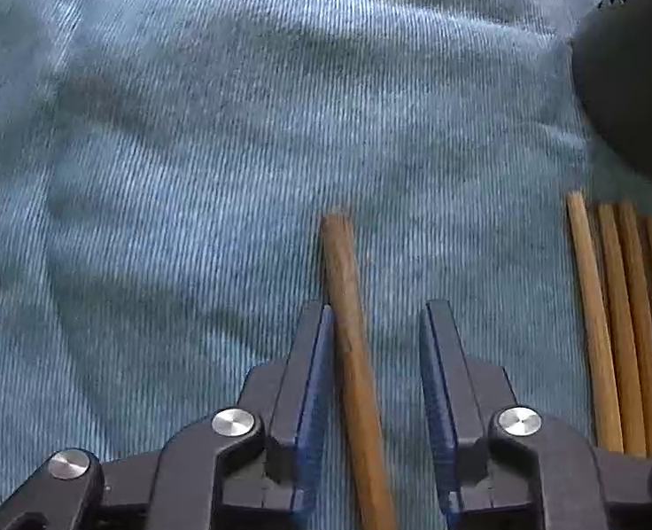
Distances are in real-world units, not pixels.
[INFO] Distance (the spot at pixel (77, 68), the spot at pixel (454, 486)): 142 mm.
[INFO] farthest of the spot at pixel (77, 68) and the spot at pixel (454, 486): The spot at pixel (77, 68).
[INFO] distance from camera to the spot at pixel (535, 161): 157 mm.
